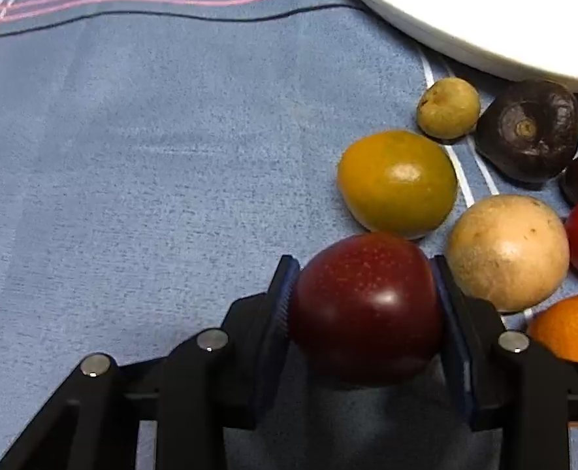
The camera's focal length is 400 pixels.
Question: How far back from the lens is the spot at pixel (321, 186)? Measure in cm. No need to be exact. Don't use digits.
Answer: sixteen centimetres

Question: Depth estimate for the blue-grey striped cloth at (100, 153), please. Measure in cm. No need to be exact. Don't use digits.
Answer: sixteen centimetres

Question: Kindly provide the distance between the spot at pixel (80, 82) and the yellow-green citrus at (398, 183). Measure in cm. No need to be exact. Don't use digits.
Answer: seventeen centimetres

Question: Can you tell how far the wrinkled dark purple fruit at (531, 132) is from the camera? Measure in cm. No need to be exact. Don't use digits.
Answer: fourteen centimetres

Question: the spot at pixel (80, 82) or the tan round fruit at (509, 253) nearer to camera
Answer: the tan round fruit at (509, 253)

Question: Tell me the distance between the tan round fruit at (509, 253) and the blue-grey striped cloth at (100, 153). Measure in cm. No need to be exact. Don't use digits.
Answer: seventeen centimetres

Question: Estimate, in the real 3D scene, the distance from the wrinkled dark purple fruit at (531, 132) to the dark red round plum-like fruit at (366, 308). Measure in cm. No need to be exact. Don't use digits.
Answer: eleven centimetres

Question: What's the camera-distance offset of the spot at pixel (521, 33) beyond the dark red round plum-like fruit at (366, 308)? Measure in cm. No need to be exact. Don't use digits.
Answer: ten centimetres

